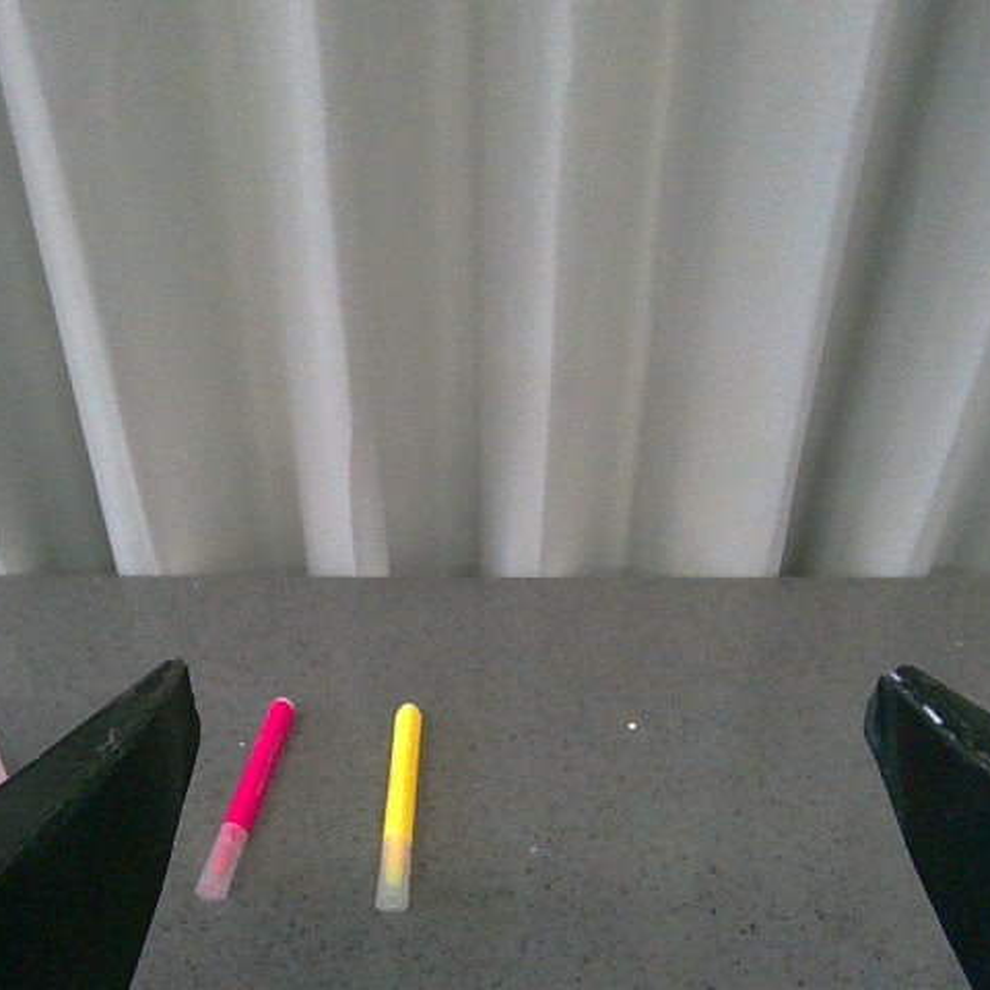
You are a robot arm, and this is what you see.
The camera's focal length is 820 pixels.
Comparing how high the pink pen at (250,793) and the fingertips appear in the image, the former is lower.
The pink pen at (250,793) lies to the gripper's left.
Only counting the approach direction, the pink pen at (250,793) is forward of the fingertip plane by 0.234 m.
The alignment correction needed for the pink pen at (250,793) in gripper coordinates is 0.120 m left and 0.292 m down.
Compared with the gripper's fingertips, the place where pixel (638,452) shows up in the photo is higher.
